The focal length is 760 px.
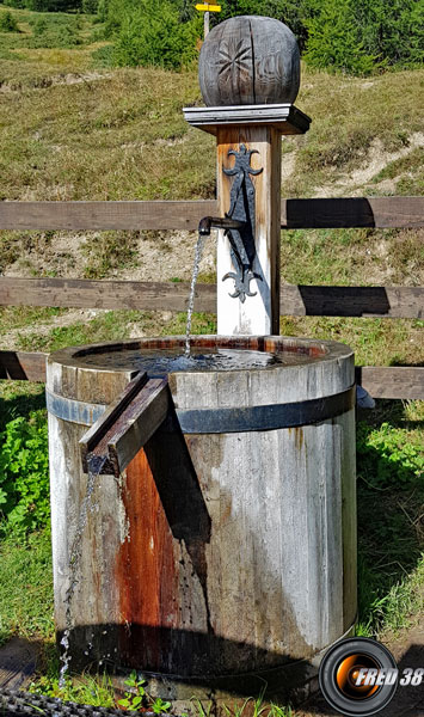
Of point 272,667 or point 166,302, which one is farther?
point 166,302

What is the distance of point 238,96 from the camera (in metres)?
3.86

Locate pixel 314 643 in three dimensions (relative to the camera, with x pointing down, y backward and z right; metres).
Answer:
(1.00, -2.64, 0.36)

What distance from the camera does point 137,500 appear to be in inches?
97.3

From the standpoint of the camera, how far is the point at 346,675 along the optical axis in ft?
8.58

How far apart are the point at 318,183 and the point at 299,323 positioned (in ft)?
13.9

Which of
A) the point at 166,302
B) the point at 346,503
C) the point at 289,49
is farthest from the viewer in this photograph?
the point at 166,302

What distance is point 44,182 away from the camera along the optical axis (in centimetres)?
1181

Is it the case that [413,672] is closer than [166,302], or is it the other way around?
[413,672]

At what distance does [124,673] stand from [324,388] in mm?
1191

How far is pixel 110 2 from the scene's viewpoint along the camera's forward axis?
44.2m

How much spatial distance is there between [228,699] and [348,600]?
60 centimetres

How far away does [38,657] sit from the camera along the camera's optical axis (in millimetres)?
3129

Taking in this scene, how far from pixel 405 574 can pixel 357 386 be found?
112 centimetres

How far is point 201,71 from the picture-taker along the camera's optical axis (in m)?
3.95

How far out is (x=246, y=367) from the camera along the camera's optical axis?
9.62 ft

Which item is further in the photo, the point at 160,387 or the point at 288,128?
the point at 288,128

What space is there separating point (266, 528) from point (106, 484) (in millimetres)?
550

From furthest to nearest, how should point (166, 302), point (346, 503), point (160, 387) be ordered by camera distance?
1. point (166, 302)
2. point (346, 503)
3. point (160, 387)

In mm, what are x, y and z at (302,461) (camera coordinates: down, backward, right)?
(346, -2533, 304)

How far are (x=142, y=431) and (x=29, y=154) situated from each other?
39.6 feet

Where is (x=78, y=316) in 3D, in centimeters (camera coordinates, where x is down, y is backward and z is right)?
(-47, -845, -150)

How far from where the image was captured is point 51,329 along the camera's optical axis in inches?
319
